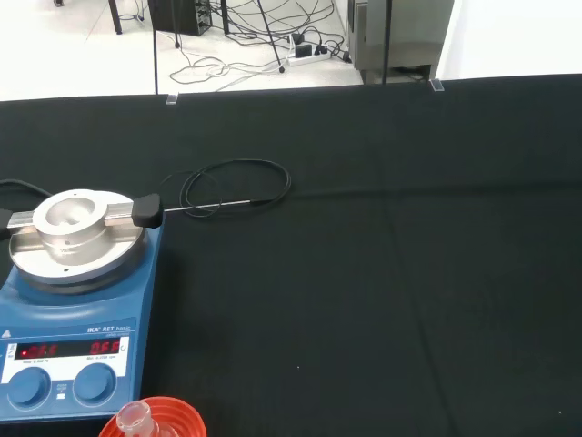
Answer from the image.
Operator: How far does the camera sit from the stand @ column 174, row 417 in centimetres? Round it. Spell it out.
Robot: fifty centimetres
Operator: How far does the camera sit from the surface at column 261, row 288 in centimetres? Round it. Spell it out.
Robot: sixty-seven centimetres
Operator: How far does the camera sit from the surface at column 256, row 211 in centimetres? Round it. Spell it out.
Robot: seventy-eight centimetres
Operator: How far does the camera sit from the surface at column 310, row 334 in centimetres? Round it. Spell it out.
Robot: sixty-one centimetres
